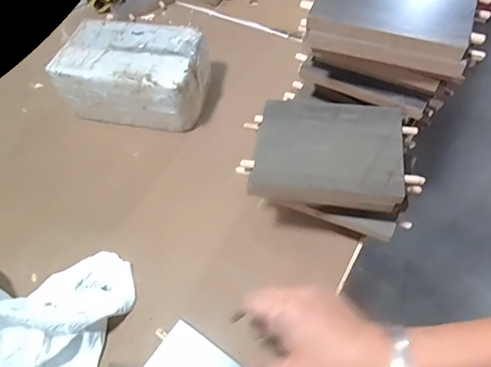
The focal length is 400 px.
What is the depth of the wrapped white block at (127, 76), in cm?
60.7
